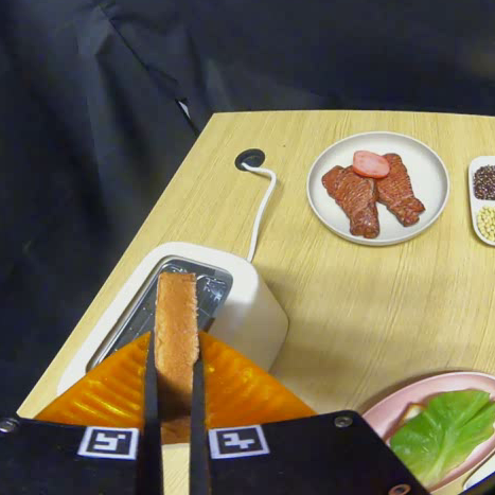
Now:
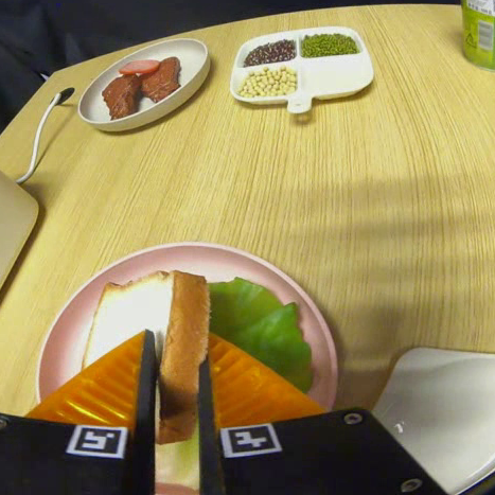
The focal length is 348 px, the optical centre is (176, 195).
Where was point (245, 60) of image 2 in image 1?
[476, 188]
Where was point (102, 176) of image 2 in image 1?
[352, 291]
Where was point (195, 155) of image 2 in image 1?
[444, 287]
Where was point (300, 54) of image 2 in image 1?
out of view
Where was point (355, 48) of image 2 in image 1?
out of view
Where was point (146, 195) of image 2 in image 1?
[406, 323]
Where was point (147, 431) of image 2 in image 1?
on the gripper
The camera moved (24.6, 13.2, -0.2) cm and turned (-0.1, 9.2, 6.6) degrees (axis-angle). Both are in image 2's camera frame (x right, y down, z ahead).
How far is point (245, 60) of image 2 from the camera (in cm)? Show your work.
Same point in image 1: (476, 188)
Lens distortion: too large to triangulate
Depth ≈ 40.1 cm
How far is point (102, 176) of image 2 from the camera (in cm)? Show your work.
Same point in image 1: (352, 291)
Lens distortion: too large to triangulate
Depth ≈ 38.9 cm
